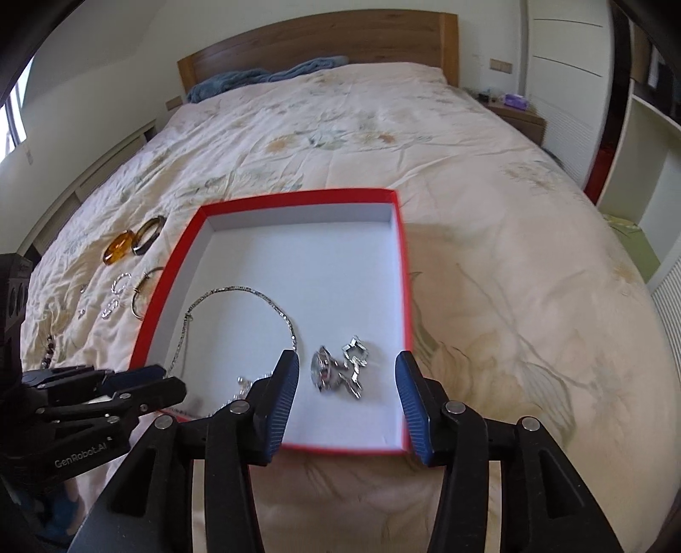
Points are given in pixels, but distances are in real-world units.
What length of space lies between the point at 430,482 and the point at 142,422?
0.224 metres

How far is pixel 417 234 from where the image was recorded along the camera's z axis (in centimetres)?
23.5

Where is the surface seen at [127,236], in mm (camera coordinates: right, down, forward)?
(-367, -91, 320)

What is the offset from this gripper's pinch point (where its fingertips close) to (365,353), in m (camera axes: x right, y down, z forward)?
(0.012, 0.007, 0.047)

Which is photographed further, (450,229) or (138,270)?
(138,270)

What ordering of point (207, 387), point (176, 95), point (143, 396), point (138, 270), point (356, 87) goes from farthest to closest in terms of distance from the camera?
point (176, 95)
point (356, 87)
point (138, 270)
point (207, 387)
point (143, 396)

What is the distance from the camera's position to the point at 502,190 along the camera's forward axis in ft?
0.842

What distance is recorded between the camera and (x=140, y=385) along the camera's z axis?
0.120m

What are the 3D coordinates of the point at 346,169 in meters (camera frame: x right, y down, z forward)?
(0.000, -0.160, 0.323)

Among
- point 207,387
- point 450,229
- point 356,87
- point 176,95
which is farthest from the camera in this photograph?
point 176,95

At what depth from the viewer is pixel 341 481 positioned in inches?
4.99

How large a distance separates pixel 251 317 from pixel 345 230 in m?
0.119

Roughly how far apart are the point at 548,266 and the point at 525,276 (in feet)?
0.103

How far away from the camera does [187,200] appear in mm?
344

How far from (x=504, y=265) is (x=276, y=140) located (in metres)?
0.474

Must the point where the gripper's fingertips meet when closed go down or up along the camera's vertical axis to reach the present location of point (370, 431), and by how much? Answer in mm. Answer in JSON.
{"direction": "down", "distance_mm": 52}

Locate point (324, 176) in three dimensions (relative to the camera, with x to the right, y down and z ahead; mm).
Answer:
(-28, -147, 317)

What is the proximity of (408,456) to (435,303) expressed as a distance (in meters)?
0.112

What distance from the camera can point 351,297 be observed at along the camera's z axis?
0.685 ft

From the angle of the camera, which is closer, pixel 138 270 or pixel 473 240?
pixel 473 240

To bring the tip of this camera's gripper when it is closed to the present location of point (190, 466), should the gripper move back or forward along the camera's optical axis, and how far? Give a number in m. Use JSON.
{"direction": "back", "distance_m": 0.074}

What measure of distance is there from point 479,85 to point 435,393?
1.954 meters

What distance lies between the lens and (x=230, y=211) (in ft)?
0.819

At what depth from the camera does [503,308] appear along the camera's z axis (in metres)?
0.176

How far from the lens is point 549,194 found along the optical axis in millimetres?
247

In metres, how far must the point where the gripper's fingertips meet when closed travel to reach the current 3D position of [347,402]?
0.048

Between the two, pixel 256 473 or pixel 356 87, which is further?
pixel 356 87
